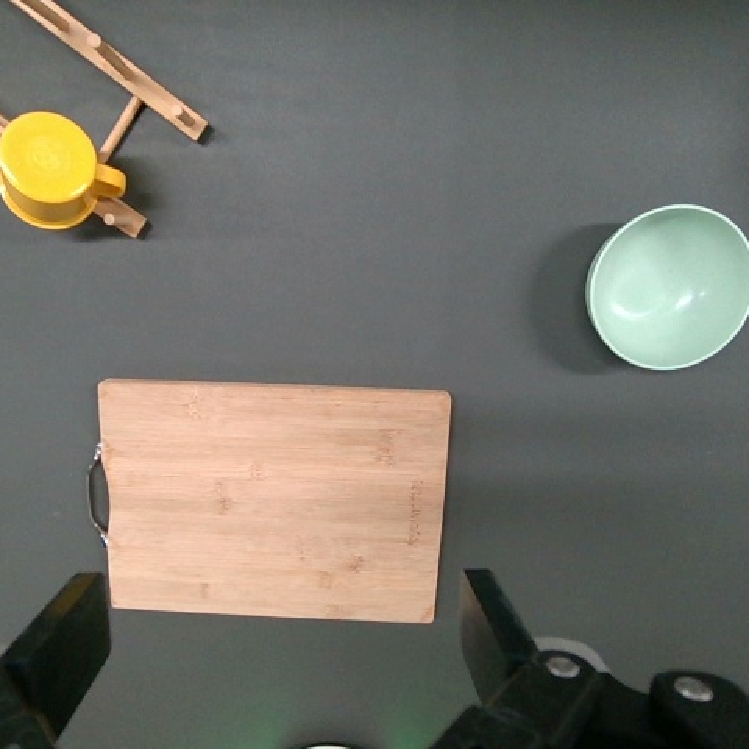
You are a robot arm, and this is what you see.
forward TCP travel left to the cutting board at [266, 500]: 41 centimeters.
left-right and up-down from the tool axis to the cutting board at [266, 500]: 5 centimeters left; 9 centimeters down.
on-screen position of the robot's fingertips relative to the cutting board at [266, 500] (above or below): Below.
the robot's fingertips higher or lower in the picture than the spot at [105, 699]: Higher.
